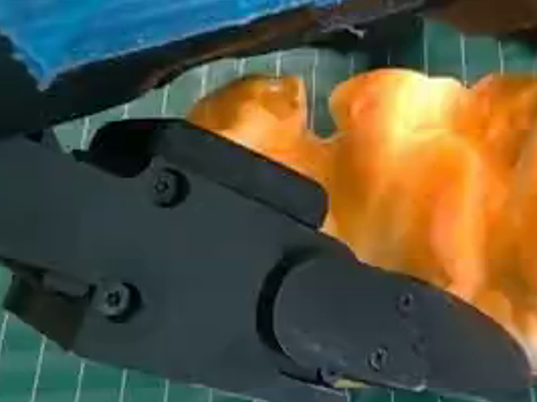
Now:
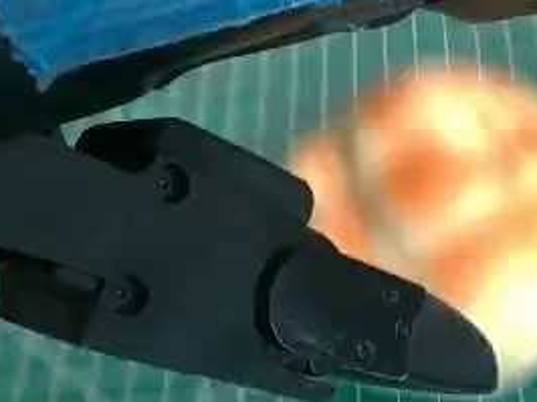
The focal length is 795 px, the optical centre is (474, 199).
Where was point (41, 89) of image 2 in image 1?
on the gripper
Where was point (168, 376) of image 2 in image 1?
out of view
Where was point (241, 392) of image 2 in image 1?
out of view
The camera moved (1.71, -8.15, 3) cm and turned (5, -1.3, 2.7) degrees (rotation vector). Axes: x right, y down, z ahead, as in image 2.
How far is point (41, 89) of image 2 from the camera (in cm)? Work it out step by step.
In image 1: it moves with the camera, so can't triangulate
Estimated depth: about 5.8 cm
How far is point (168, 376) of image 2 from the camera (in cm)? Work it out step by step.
In image 1: out of view, so can't triangulate
Estimated depth: about 19.6 cm
